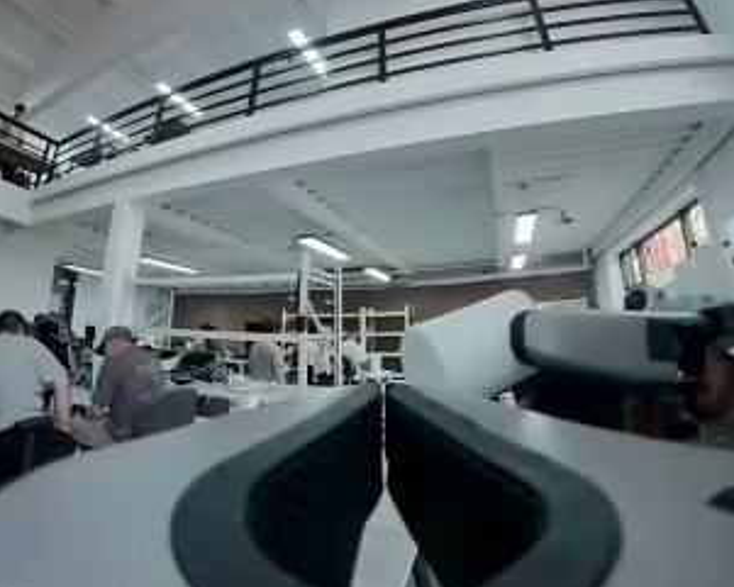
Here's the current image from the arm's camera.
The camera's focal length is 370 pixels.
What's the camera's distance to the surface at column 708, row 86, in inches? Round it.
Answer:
65
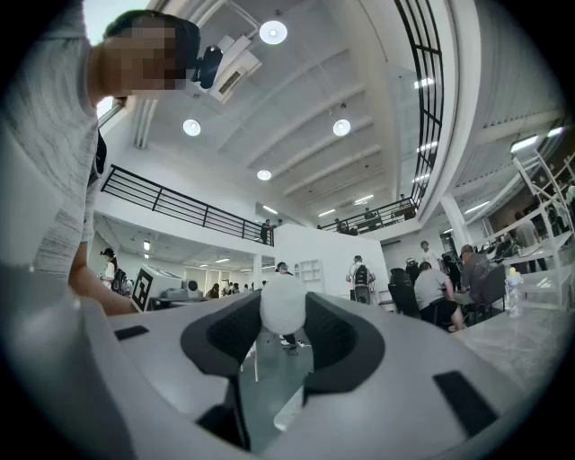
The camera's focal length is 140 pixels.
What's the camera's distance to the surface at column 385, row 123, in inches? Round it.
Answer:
133
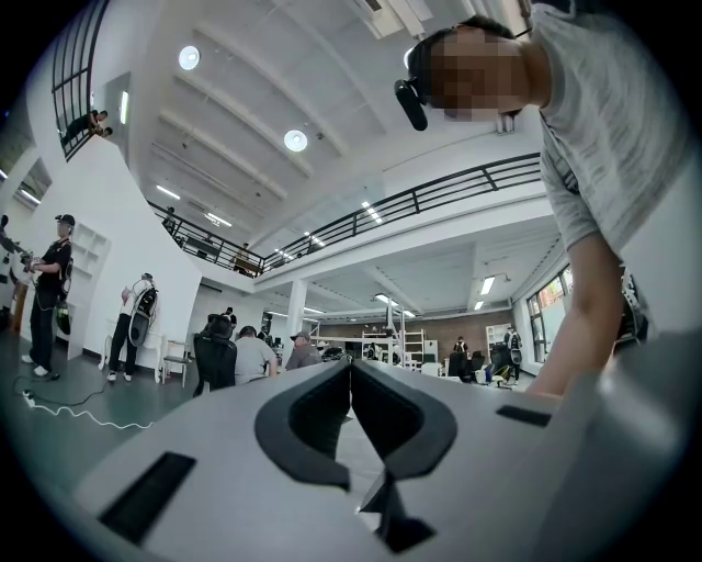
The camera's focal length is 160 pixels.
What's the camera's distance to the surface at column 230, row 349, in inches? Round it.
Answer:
41
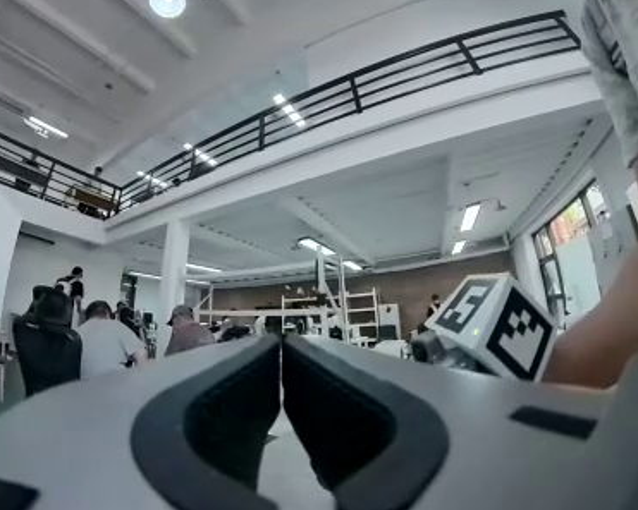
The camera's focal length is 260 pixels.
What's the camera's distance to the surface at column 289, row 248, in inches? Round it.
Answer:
226
